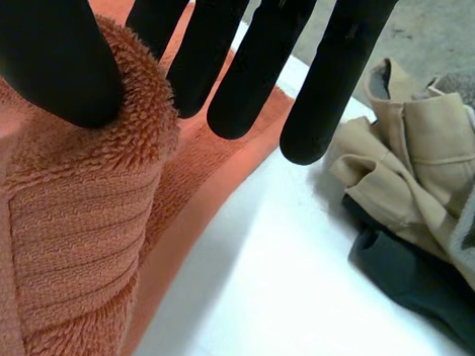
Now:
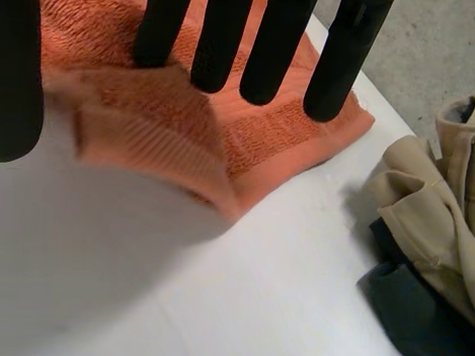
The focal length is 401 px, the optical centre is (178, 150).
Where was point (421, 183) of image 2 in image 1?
[374, 163]
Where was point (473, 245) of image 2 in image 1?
[428, 200]
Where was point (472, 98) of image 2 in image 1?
[386, 60]
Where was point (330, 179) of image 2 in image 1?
[297, 173]
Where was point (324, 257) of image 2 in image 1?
[317, 248]
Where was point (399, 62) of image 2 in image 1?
[314, 33]
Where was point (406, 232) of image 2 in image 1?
[374, 204]
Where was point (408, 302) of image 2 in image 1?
[394, 263]
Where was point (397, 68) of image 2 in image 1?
[314, 39]
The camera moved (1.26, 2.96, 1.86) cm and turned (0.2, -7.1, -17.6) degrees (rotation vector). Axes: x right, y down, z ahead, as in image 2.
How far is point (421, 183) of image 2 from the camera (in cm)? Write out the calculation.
In image 1: (374, 163)
Lens distortion: small
Corrected for the turn = (374, 163) rotated by (-0.2, 7.1, 17.6) degrees = (424, 236)
Parallax in y = 236 - 183 = 53 px
Pixels from centre = 236 - 150 = 86 px
Depth = (focal length * move down - pixels from centre * move ahead) / parallax = (401 * 2.96 - 86 * 1.86) / 53 = (1186.96 - 159.96) / 53 = 1027 / 53 = 19.4 cm
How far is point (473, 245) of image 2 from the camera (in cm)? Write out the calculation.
In image 1: (428, 200)
Lens distortion: small
Corrected for the turn = (428, 200) rotated by (-0.2, 7.1, 17.6) degrees = (472, 294)
Parallax in y = 294 - 245 = 49 px
Pixels from centre = 294 - 150 = 144 px
Depth = (focal length * move down - pixels from centre * move ahead) / parallax = (401 * 2.96 - 144 * 1.86) / 49 = (1186.96 - 267.84) / 49 = 919.12 / 49 = 18.8 cm
